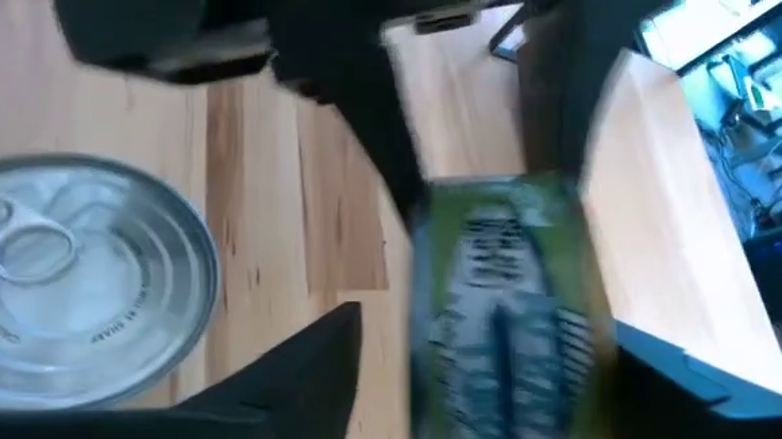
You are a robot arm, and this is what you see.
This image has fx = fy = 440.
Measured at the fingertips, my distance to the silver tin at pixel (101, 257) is 12.4 centimetres.
